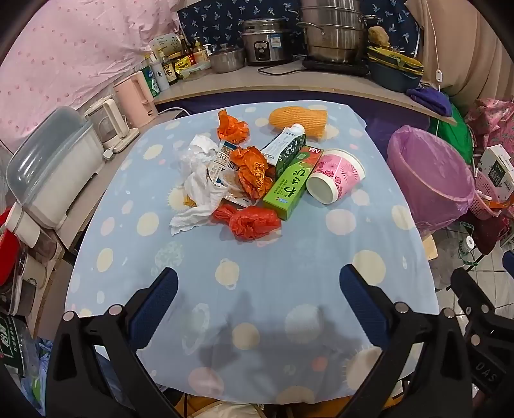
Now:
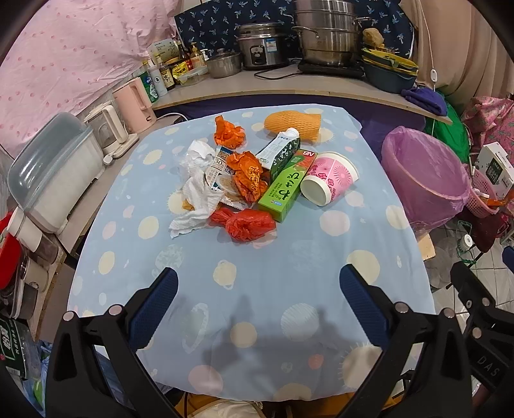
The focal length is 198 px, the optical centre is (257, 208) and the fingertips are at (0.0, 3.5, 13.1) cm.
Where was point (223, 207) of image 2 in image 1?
[226, 204]
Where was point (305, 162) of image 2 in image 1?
[311, 159]
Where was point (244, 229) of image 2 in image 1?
[248, 227]
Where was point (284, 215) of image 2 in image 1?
[290, 213]
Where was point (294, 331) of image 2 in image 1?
[298, 333]
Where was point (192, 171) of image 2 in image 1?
[194, 166]
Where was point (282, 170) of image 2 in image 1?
[287, 167]
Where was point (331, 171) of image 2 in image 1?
[338, 168]
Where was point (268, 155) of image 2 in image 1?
[273, 151]
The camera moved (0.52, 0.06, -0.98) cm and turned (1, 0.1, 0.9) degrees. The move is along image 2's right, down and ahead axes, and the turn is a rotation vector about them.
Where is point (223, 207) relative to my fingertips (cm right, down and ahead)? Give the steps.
In image 1: (226, 204)
Lens distortion: small
Corrected for the turn = (226, 204) rotated by (-1, -0.1, -0.9) degrees = (226, 208)
Shift in x = 226 - 223 = 3 px, too small to triangulate
Estimated depth: about 31.1 cm
Right of the camera = (x - centre x) * depth / focal length = (223 - 257) * 31.1 / 198 = -5.3 cm
Down from the camera = (y - centre y) * depth / focal length = (207 - 208) * 31.1 / 198 = -0.2 cm
Offset = (right, down, depth) - fingertips = (-5.3, -0.2, 31.1) - (0.0, 3.5, 13.1) = (-5.3, -3.7, 18.0) cm
If I closed now, would that point be between the fingertips? no
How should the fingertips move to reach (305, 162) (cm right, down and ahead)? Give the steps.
In image 1: (311, 159)
Lens distortion: small
Corrected for the turn = (311, 159) rotated by (-1, -0.1, -0.9) degrees = (310, 162)
Shift in x = 310 - 305 = 5 px, too small to triangulate
Estimated depth: about 32.8 cm
Right of the camera: about 8.4 cm
Down from the camera: about -7.9 cm
Offset = (right, down, depth) - fingertips = (8.4, -7.9, 32.8) - (0.0, 3.5, 13.1) = (8.4, -11.4, 19.7) cm
If I closed now, would that point be between the fingertips? no
